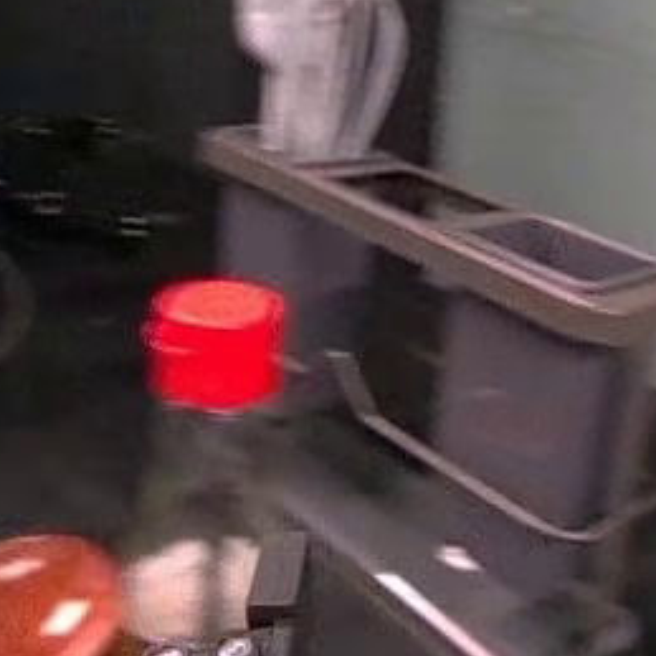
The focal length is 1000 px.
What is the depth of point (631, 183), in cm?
97.0
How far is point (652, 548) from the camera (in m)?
0.469
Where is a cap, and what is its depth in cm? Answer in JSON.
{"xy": [211, 335], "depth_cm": 23.2}
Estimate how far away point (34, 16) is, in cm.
93.3
